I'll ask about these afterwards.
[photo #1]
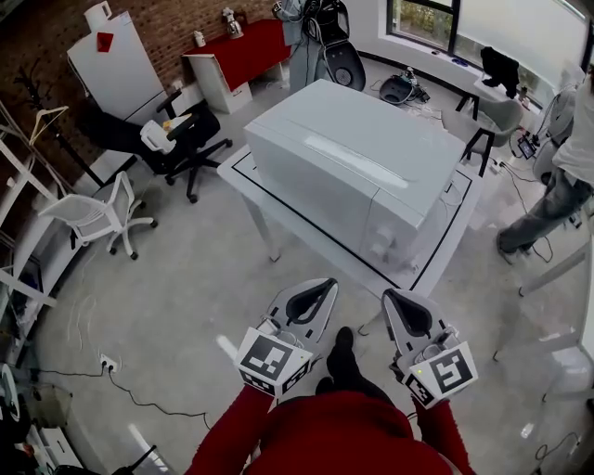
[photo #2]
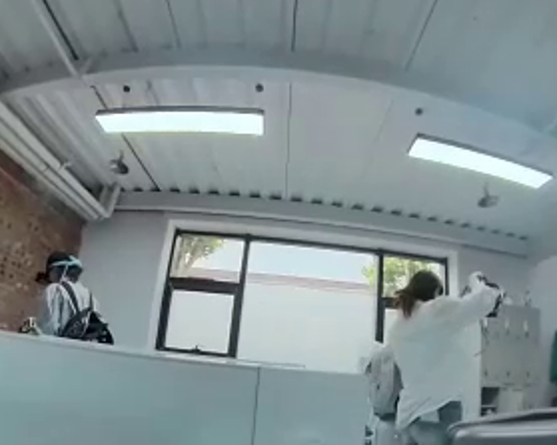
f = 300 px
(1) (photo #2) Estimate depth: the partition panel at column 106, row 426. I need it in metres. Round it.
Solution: approximately 0.2 meters
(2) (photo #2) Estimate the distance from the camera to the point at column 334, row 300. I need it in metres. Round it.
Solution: approximately 3.4 meters
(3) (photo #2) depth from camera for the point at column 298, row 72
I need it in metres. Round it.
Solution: approximately 1.8 meters
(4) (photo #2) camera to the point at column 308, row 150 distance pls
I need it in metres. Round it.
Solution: approximately 2.8 meters
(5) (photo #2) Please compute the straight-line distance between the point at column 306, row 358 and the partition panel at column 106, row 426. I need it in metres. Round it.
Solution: approximately 3.2 meters
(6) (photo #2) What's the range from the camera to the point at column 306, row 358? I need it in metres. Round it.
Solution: approximately 3.1 meters
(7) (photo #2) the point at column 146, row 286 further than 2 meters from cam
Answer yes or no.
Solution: yes
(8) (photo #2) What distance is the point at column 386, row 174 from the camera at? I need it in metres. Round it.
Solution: approximately 2.9 meters
